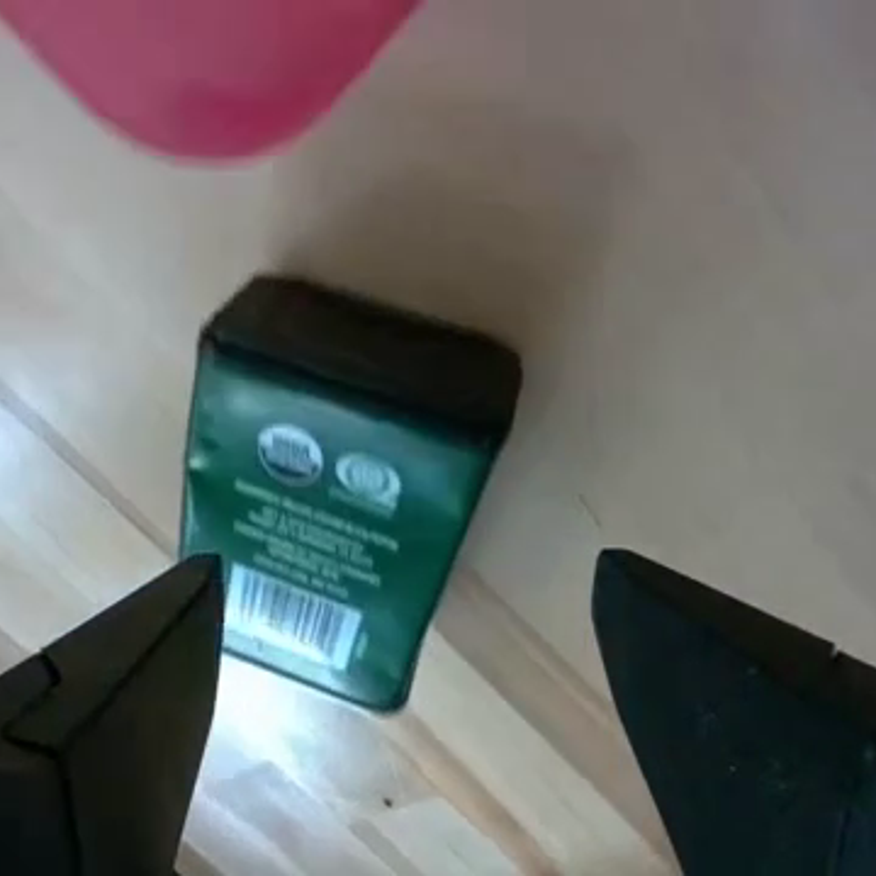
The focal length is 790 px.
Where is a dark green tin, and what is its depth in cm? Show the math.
Pixel: (344, 497)
Edge pixels: (189, 433), (464, 536)
Size in pixels = √((464 − 189)² + (536 − 433)²) = 294 px
Real size ≈ 5.5 cm
Distance from the camera = focal length × real size / size in pixels = 790 × 5.5 / 294 = 14.8 cm
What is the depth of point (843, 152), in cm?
12.2
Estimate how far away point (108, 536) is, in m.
0.22
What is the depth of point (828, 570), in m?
0.16
